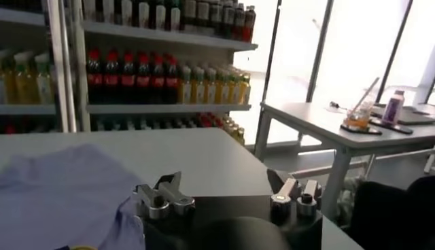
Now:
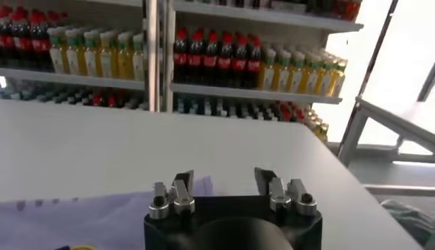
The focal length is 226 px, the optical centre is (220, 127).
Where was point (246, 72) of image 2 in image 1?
[165, 88]
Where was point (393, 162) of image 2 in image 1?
[299, 154]
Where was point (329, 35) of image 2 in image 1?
[234, 53]
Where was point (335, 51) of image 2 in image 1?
[240, 66]
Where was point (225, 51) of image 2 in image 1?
[143, 70]
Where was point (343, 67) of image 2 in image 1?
[248, 79]
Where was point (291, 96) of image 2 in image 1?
[209, 107]
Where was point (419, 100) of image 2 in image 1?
[307, 101]
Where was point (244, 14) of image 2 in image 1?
[157, 35]
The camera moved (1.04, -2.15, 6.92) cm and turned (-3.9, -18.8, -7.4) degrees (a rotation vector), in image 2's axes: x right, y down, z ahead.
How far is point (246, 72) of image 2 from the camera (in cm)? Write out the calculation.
In image 1: (165, 88)
Lens distortion: small
With the camera's turn undone = (165, 88) rotated by (3.9, 18.8, 7.4) degrees = (246, 71)
Parallax in y = 71 - 72 = -1 px, too small to triangulate
Estimated depth ≈ 108.3 cm
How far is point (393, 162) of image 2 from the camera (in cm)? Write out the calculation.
In image 1: (299, 154)
Lens distortion: small
With the camera's turn undone = (299, 154) rotated by (3.9, 18.8, 7.4) degrees = (391, 159)
Parallax in y = 159 - 162 = -3 px, too small to triangulate
Estimated depth ≈ 206.2 cm
